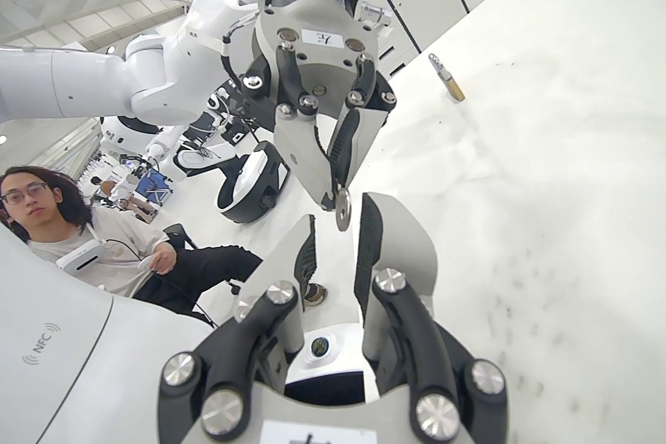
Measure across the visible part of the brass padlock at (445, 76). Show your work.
True size ≈ 7.3 cm
Edge pixels: (431, 53), (461, 101)
Apparent size = sqrt((461 - 431)^2 + (101 - 53)^2) = 57 px
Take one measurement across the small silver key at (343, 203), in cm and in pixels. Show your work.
True size ≈ 2.0 cm
Edge pixels: (343, 187), (343, 231)
Apparent size = 231 - 187 = 44 px
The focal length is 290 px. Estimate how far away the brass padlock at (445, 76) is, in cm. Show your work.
Depth = focal length * true size / apparent size = 290 * 7.3 / 57 = 37.1 cm
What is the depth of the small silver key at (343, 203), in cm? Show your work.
Depth = focal length * true size / apparent size = 290 * 2.0 / 44 = 13.2 cm
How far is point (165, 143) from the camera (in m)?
1.69
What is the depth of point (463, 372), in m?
0.07
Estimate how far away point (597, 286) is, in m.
0.16
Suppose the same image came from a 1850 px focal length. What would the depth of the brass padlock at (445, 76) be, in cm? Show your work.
Depth = focal length * true size / apparent size = 1850 * 7.3 / 57 = 236.9 cm
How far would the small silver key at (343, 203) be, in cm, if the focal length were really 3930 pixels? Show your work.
Depth = focal length * true size / apparent size = 3930 * 2.0 / 44 = 178.6 cm
